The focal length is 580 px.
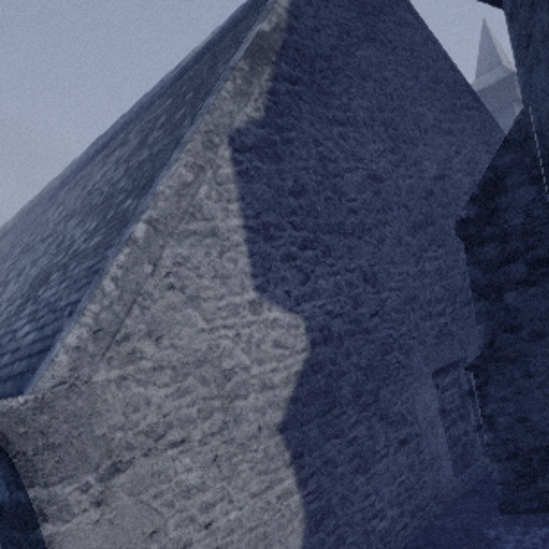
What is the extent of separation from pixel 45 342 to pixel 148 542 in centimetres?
272

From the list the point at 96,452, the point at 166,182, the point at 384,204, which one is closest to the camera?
the point at 96,452

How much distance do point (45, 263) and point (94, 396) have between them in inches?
213

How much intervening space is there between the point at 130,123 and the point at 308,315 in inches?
315

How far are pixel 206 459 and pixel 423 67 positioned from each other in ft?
26.0

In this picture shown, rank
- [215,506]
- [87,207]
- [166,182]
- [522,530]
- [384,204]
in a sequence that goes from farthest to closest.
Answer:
[87,207] > [384,204] > [522,530] > [166,182] > [215,506]

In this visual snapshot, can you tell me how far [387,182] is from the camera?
909 centimetres

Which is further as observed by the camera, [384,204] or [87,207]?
[87,207]

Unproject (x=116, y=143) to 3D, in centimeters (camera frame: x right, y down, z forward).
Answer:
(-325, -257, 1263)

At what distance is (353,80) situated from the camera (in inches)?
355

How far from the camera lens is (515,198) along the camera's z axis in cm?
745

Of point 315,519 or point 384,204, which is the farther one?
point 384,204

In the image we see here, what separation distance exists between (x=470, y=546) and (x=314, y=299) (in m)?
3.76

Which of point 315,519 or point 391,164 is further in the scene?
point 391,164

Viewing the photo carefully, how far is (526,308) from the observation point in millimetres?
7387

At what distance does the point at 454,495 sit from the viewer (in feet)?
28.1

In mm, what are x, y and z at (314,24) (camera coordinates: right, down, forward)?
(555, -3296, 8574)

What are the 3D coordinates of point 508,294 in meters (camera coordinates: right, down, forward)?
(3.05, 0.30, 7.49)

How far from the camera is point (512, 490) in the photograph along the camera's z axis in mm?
7480

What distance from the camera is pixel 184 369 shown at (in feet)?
18.2

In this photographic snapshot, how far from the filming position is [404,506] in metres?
7.55

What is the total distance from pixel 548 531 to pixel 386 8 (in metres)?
8.27

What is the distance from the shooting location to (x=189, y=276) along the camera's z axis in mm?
5892
